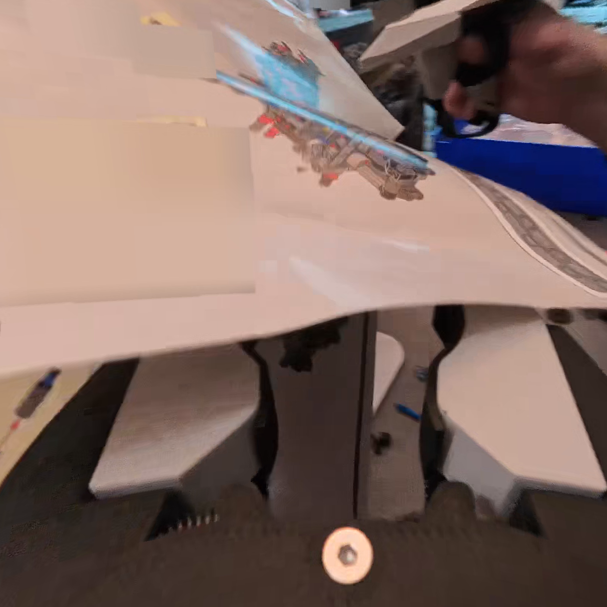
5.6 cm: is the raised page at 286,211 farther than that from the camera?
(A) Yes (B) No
A
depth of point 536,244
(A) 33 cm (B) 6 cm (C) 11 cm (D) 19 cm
C
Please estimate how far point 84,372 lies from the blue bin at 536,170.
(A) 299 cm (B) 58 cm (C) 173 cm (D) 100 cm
B
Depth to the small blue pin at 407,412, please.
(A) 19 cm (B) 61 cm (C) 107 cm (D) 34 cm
D
